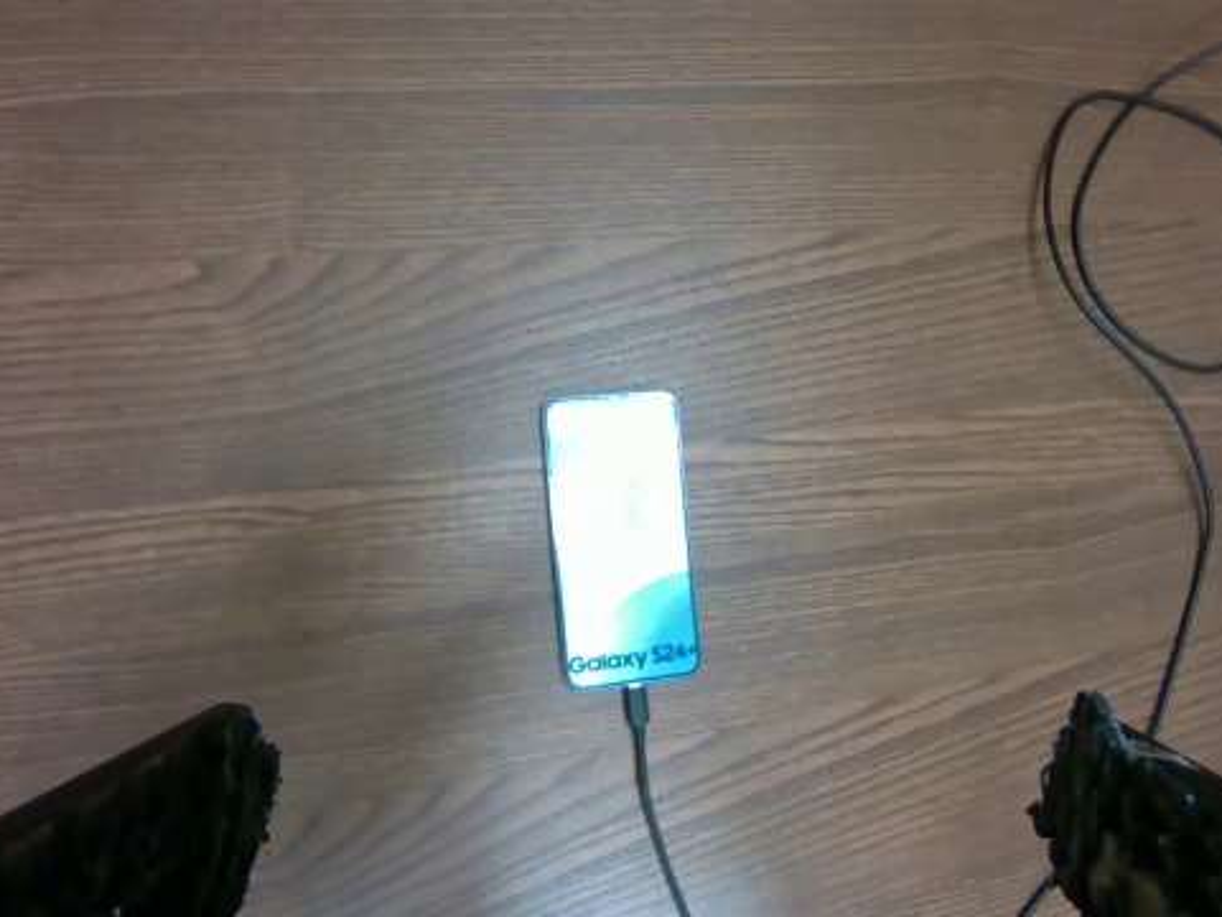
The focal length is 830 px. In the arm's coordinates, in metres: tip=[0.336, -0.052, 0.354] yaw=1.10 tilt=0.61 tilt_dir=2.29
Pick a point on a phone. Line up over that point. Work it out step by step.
Phone: pixel (614, 482)
Going straight down, the gripper lands at: (497, 586)
Offset right in the image ≈ 0.060 m
Offset up in the image ≈ 0.058 m
Image right, in the arm's axes = (cos(yaw), sin(yaw)) = (cos(1.10), sin(1.10)) = (0.454, 0.891)
Image up, in the arm's axes = (-sin(yaw), cos(yaw)) = (-0.891, 0.454)
Move = offset right × image right + offset up × image up = 0.060 × (0.454, 0.891) + 0.058 × (-0.891, 0.454) = (-0.024, 0.080) m
Goal = tip + move = (0.336, -0.052) + (-0.024, 0.080) = (0.312, 0.028) m
Length of the move = √((-0.024)² + 0.080²) = 0.084 m
Lined up before the move (within 0.02 m)? 0.084 ≥ 0.02, so no
